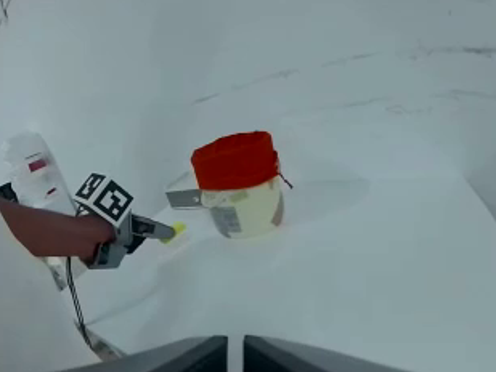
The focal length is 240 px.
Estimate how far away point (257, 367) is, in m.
0.09
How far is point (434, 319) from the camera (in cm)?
23.6
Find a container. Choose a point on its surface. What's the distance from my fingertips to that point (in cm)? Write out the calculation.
Where the fingertips would meet: pixel (220, 334), depth ≈ 10.7 cm
Container: pixel (236, 169), depth ≈ 45.9 cm
Ahead = object depth - fingertip depth = 45.9 - 10.7 = 35.2 cm
Right of the fingertips ≈ 1.0 cm
Down from the fingertips ≈ -15.1 cm
Distance = sqrt(ahead^2 + right^2 + down^2) = sqrt(35.2^2 + 1.0^2 + (-15.1)^2) = 38.3 cm
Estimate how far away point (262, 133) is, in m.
0.54
